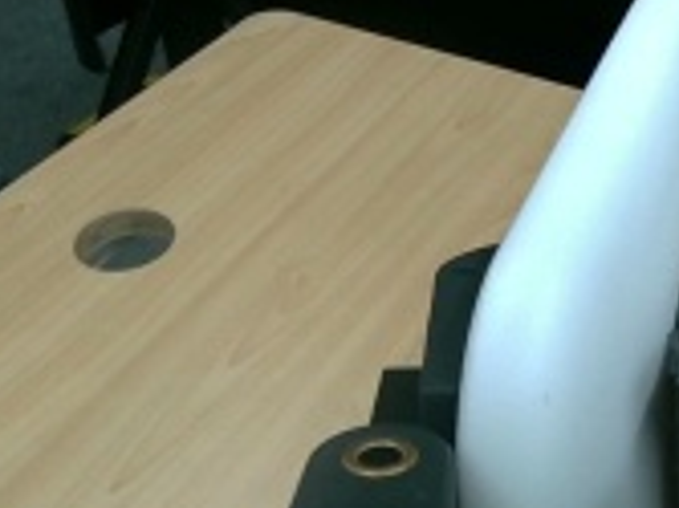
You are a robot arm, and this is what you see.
* **the point at [180, 46] depth:** 162.4 centimetres.
* **the point at [152, 140] range from camera:** 55.6 centimetres.
* **closest between the point at [376, 331] and the point at [278, 225]:** The point at [376, 331].
